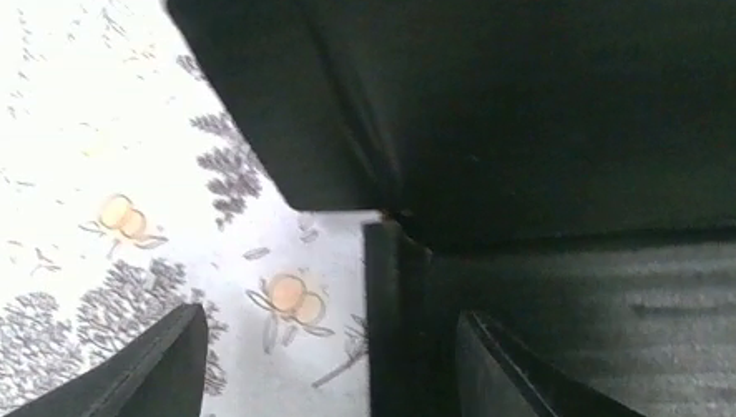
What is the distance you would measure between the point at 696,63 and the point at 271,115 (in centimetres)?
7.1

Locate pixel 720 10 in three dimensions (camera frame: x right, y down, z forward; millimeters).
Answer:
(51, -29, 106)

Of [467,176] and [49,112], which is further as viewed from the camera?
[49,112]

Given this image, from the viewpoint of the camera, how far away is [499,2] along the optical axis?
0.10 meters

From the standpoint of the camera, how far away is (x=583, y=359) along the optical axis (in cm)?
16.6

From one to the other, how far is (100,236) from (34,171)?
0.03 metres

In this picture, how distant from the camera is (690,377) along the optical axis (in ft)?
0.52

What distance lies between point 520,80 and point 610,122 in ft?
0.07

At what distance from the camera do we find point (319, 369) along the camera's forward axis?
182 millimetres

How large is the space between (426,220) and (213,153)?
2.90 inches

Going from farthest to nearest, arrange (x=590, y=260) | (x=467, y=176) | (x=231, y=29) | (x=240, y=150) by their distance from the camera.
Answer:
(x=240, y=150) > (x=590, y=260) > (x=467, y=176) > (x=231, y=29)

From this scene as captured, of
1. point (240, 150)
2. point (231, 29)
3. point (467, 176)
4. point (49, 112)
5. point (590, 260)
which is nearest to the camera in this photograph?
point (231, 29)

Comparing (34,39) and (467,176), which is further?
(34,39)

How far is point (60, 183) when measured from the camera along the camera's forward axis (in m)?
0.21

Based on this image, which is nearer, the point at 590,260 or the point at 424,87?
the point at 424,87

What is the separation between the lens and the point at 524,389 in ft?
0.33

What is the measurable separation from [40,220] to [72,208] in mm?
12

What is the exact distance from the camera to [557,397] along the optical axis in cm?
9.7

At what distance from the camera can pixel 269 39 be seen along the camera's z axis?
0.367ft

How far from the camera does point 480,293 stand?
0.17 meters

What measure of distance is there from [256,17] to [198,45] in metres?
0.01

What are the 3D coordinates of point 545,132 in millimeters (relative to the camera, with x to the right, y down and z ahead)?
(32, -14, 131)

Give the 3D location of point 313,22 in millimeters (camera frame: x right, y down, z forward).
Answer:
(-8, -28, 109)
